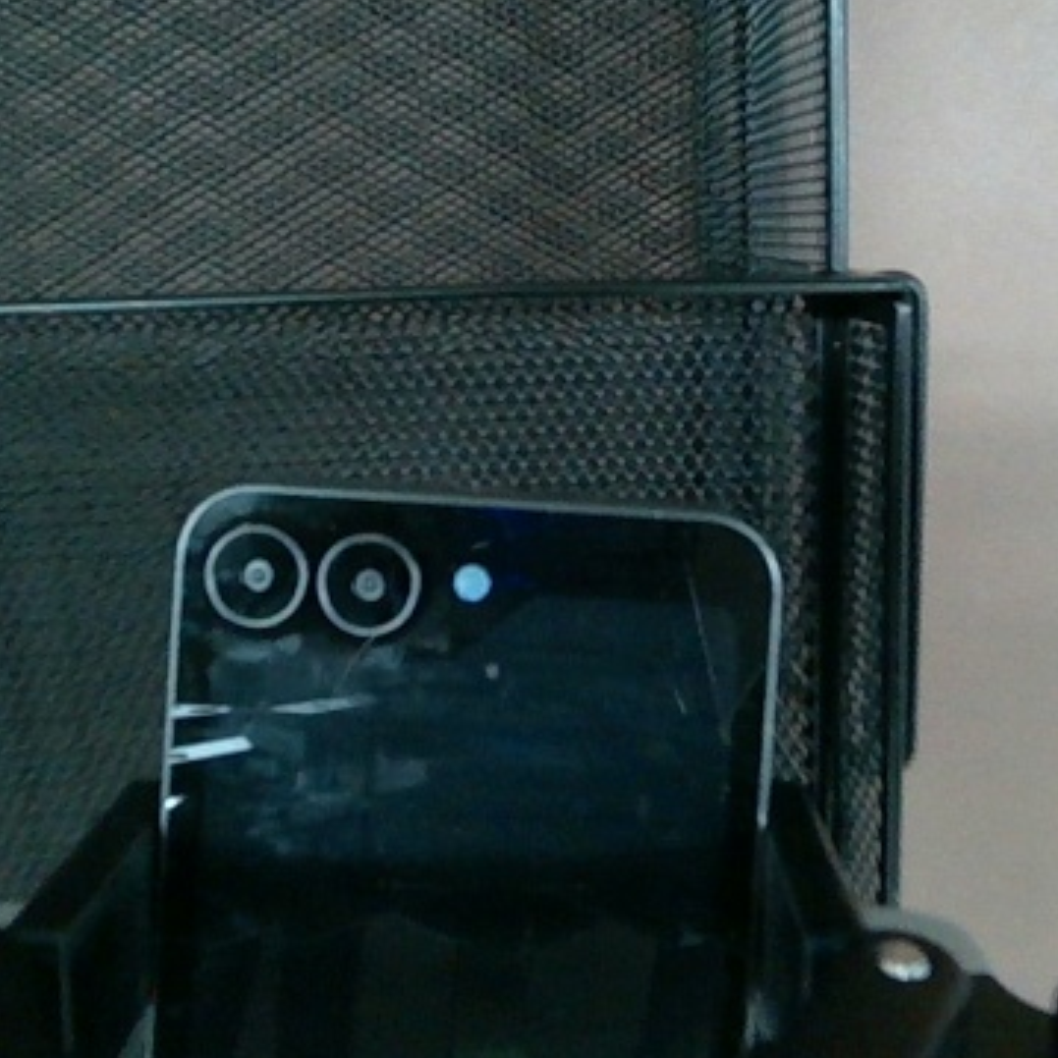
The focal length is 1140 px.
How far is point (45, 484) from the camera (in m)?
0.310
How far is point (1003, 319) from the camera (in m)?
0.324
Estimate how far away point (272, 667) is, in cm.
13.9
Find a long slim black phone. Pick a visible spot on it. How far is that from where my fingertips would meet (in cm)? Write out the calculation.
Where the fingertips would meet: pixel (474, 826), depth ≈ 16.4 cm
Long slim black phone: pixel (467, 758), depth ≈ 13.9 cm
Forward = object depth - fingertip depth = 13.9 - 16.4 = -2.5 cm
Right of the fingertips ≈ 0.1 cm
Down from the fingertips ≈ -1.7 cm
Distance = sqrt(forward^2 + right^2 + down^2) = sqrt((-2.5)^2 + 0.1^2 + (-1.7)^2) = 3.0 cm
